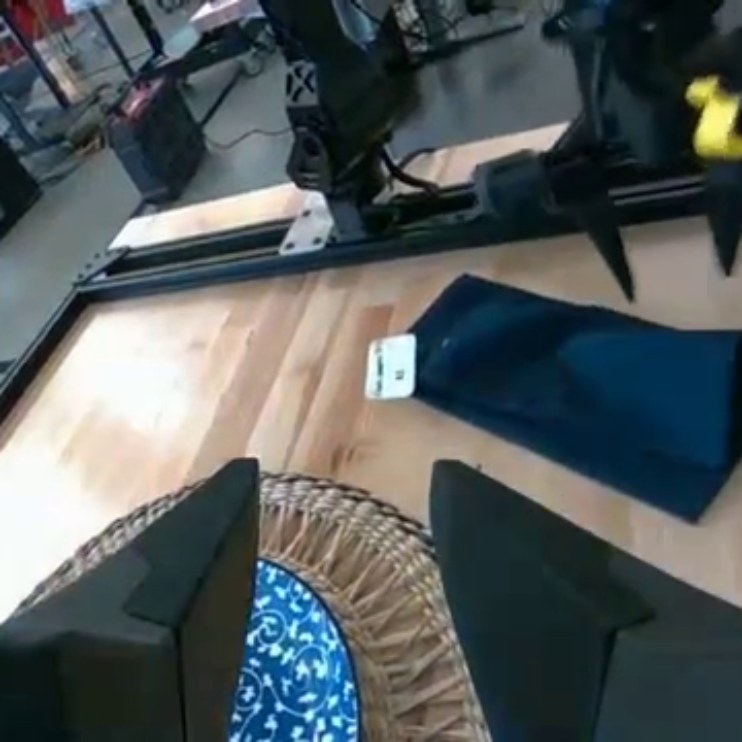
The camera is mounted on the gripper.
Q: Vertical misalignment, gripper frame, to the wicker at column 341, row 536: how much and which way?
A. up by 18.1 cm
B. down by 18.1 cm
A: B
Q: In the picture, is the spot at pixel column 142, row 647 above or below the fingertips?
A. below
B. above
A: A
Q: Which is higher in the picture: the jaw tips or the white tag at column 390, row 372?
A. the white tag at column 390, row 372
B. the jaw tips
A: A
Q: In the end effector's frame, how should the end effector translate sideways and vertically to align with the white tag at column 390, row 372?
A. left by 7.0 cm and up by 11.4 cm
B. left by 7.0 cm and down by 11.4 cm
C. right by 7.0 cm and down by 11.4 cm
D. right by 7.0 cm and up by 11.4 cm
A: C
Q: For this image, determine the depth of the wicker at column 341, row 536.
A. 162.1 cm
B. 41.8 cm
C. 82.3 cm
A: B
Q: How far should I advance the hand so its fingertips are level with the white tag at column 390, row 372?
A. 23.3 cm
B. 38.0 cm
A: B
